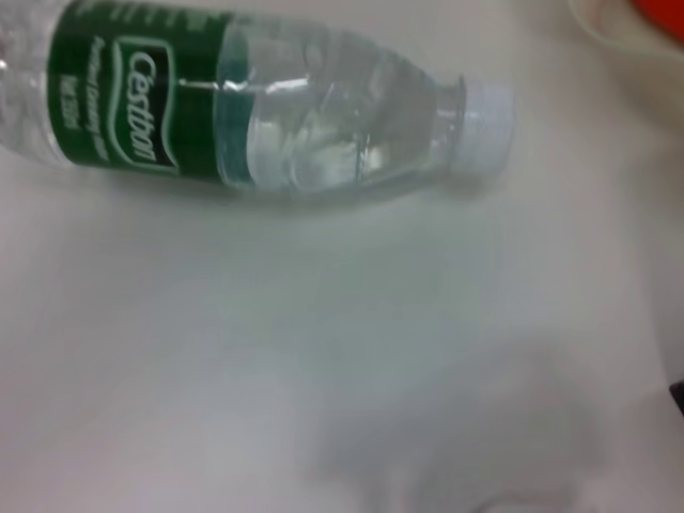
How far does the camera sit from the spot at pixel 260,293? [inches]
about 9 in
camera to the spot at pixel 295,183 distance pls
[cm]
about 23 cm
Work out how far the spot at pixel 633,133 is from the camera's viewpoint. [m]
about 0.26 m
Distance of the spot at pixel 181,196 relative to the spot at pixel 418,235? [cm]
about 9 cm
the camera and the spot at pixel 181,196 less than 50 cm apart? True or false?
true
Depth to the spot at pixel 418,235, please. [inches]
about 10 in
